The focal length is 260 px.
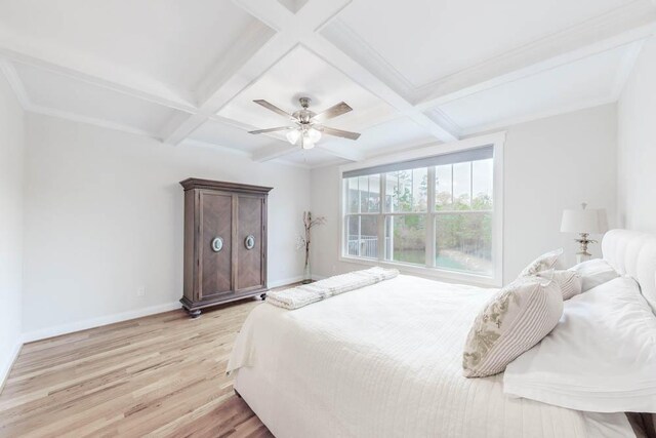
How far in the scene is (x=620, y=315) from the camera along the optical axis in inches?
38.4

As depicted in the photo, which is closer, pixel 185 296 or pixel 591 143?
pixel 591 143

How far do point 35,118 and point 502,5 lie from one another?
14.2ft

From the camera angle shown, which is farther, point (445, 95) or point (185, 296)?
point (185, 296)

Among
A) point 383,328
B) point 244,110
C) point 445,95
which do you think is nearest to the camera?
point 383,328

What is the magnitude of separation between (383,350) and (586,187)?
9.68 ft

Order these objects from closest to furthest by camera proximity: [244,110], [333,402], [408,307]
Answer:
[333,402], [408,307], [244,110]

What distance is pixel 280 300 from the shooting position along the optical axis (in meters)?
1.84

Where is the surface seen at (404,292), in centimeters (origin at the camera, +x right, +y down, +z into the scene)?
(64, 62, 220)

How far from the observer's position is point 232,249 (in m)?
3.82

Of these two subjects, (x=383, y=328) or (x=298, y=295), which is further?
(x=298, y=295)

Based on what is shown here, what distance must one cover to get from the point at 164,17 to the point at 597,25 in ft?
8.72

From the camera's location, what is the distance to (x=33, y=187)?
2779 millimetres

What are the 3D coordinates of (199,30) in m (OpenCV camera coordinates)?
(-0.85, -1.25, 1.74)

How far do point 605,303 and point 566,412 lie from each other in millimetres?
650

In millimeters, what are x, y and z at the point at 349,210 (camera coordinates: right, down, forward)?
(412, -161, 5145)

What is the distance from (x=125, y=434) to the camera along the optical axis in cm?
159

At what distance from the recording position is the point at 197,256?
137 inches

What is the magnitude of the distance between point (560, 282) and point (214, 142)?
4.22 metres

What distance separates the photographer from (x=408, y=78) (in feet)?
7.48

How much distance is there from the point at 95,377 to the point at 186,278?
1662 millimetres

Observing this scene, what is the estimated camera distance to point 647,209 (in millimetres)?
1676

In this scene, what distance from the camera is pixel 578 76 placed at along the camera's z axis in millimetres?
2219
